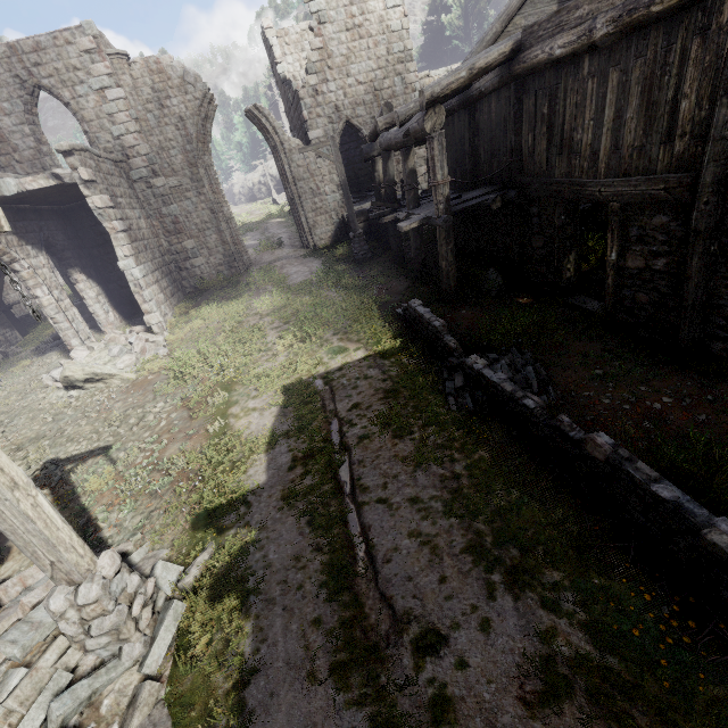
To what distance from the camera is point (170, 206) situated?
17.0m

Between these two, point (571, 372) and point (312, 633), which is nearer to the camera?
point (312, 633)

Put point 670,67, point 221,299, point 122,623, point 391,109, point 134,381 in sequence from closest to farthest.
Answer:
point 122,623 → point 670,67 → point 134,381 → point 391,109 → point 221,299

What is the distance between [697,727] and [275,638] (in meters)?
3.70

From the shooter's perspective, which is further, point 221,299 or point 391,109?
point 221,299

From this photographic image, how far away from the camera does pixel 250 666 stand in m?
3.79

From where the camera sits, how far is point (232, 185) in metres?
64.2

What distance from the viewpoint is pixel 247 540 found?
504cm

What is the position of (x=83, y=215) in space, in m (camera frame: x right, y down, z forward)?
(-12.63, -6.68, 16.39)

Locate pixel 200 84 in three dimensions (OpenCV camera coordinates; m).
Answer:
(-7.18, -12.29, 16.02)

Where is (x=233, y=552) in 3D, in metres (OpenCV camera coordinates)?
(-1.79, 2.59, 5.02)

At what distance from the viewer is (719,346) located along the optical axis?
5.70 meters

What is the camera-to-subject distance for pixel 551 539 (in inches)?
165

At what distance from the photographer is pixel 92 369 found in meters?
10.9

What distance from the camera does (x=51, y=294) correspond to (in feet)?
43.4

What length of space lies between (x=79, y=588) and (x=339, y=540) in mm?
2842

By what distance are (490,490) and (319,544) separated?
240cm

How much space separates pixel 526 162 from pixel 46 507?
428 inches

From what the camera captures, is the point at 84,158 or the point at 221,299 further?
the point at 221,299

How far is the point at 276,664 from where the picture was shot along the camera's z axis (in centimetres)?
374

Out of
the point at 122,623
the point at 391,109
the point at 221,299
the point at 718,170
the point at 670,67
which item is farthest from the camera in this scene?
the point at 221,299

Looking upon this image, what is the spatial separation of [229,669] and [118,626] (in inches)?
51.3

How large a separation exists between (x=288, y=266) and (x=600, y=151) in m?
13.6
